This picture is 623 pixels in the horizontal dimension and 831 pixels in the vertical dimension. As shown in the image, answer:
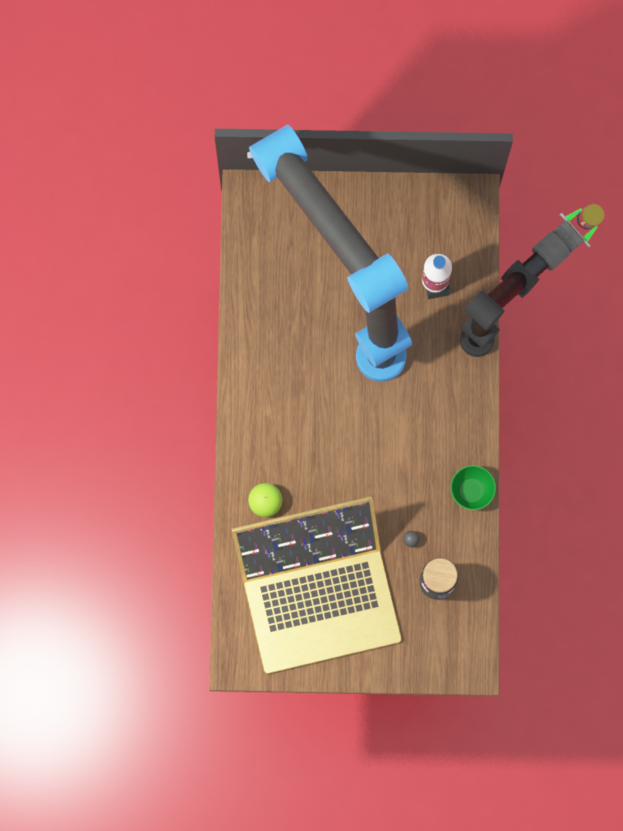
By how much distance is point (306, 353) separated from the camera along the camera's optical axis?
5381 mm

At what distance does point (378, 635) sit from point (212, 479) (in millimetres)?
1135

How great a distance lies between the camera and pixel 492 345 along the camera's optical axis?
535.3 cm

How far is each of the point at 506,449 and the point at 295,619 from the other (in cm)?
122.5

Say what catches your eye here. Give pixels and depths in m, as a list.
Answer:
- bowl [473,488]: 5.313 m
- ball [410,538]: 5.252 m

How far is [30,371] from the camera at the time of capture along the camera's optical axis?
628.6 cm

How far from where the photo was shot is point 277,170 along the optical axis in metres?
4.975

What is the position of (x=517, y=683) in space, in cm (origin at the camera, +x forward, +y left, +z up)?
(611.6, -56.7, -73.9)

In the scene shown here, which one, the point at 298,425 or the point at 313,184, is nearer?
the point at 313,184

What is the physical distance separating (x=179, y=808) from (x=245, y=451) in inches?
48.55

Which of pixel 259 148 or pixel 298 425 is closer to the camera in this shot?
pixel 259 148

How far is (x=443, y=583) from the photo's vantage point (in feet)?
16.849

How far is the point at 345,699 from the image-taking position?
20.035ft

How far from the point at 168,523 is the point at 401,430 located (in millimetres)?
1090

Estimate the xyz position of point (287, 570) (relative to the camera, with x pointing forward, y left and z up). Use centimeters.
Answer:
(525.5, 5.7, -36.6)

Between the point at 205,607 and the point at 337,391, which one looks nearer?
the point at 337,391

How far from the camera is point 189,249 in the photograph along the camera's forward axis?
635.7cm

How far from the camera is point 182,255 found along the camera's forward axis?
250.15 inches
